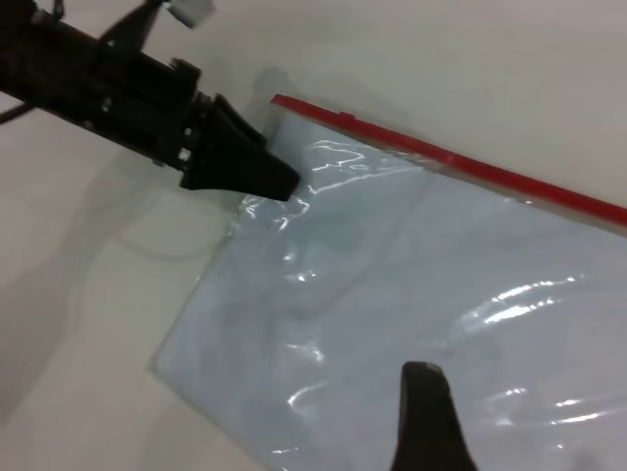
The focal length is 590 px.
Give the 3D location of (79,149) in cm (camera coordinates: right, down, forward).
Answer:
(-19.7, -7.9, 51.8)

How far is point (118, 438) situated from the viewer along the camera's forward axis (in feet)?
1.278

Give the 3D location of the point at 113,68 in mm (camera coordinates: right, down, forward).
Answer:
(-101, -90, 313)

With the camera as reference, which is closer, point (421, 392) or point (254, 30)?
point (421, 392)

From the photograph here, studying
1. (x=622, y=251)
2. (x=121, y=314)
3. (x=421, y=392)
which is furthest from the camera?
(x=121, y=314)

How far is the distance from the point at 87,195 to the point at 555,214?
358mm

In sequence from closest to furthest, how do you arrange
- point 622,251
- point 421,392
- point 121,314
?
point 421,392 < point 622,251 < point 121,314

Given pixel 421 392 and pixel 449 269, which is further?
pixel 449 269

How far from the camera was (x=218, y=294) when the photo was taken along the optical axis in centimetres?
39.2

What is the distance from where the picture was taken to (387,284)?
337 mm

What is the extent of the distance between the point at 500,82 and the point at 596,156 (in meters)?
0.073

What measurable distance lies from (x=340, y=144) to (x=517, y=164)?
11.2 centimetres

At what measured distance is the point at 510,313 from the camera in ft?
0.993

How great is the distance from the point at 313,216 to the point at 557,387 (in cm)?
17.1

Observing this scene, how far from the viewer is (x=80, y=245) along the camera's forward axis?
18.63 inches

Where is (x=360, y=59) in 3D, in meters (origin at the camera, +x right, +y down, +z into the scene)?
(0.035, -0.124, 0.408)

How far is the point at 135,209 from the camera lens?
0.459 meters

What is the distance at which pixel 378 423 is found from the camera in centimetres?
31.2

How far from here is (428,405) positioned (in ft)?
0.341

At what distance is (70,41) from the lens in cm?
30.8

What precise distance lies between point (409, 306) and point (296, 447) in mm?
99

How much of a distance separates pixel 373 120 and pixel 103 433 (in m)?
0.271
